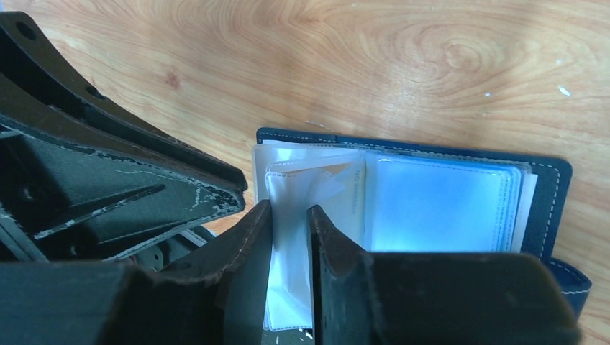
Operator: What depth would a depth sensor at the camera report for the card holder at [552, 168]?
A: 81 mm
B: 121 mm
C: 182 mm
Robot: B
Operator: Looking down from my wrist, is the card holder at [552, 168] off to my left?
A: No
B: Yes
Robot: A
